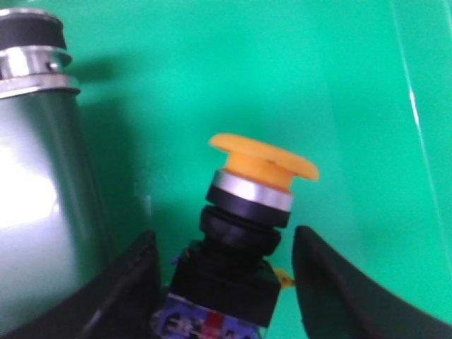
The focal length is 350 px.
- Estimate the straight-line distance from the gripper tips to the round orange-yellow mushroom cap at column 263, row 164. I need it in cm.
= 3.3
